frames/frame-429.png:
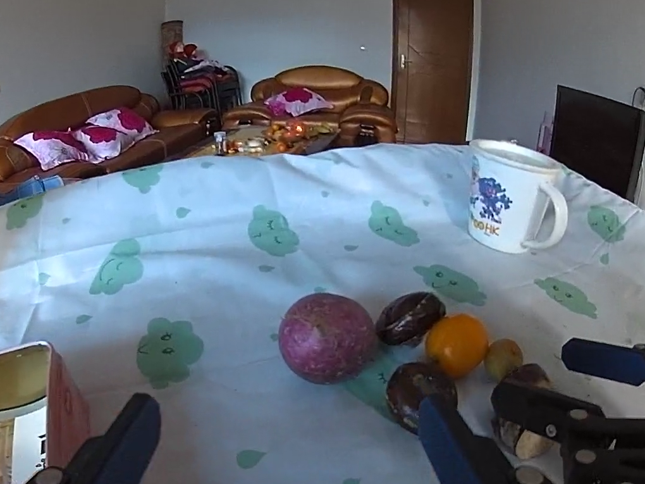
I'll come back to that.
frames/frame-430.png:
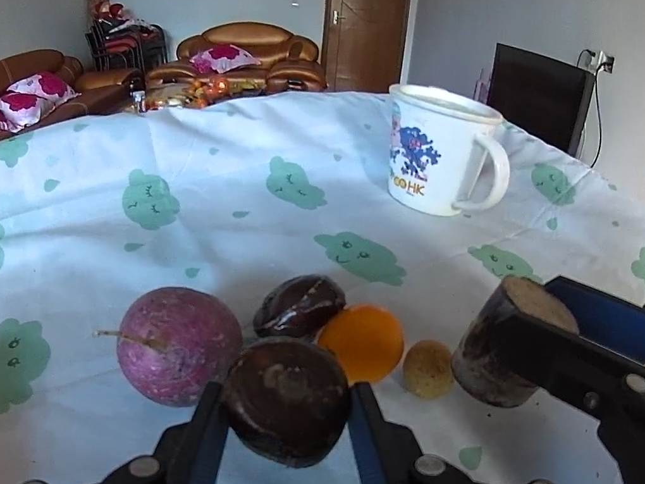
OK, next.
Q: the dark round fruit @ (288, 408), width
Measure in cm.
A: 3.7 cm
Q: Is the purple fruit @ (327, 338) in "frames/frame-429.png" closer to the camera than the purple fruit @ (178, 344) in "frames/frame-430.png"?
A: No
